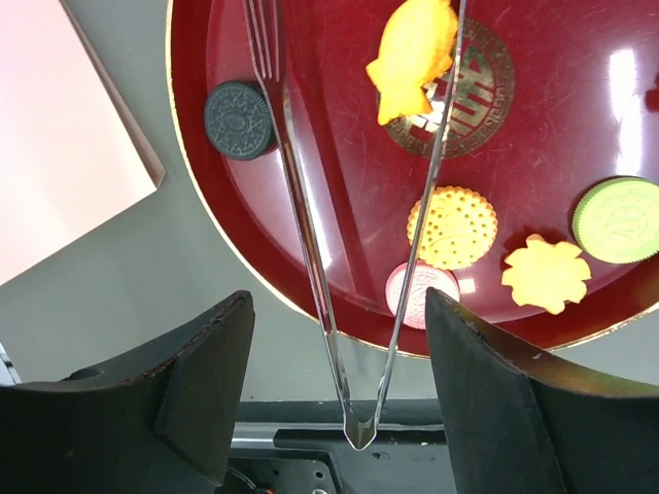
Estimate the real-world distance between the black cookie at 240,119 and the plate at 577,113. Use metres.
approx. 0.179 metres
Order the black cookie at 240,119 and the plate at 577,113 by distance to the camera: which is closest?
the plate
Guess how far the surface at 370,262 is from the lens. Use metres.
approx. 0.256 metres
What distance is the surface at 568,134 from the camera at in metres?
approx. 0.202 metres
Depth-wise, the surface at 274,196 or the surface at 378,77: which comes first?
the surface at 378,77
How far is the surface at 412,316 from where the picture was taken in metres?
approx. 0.252 metres
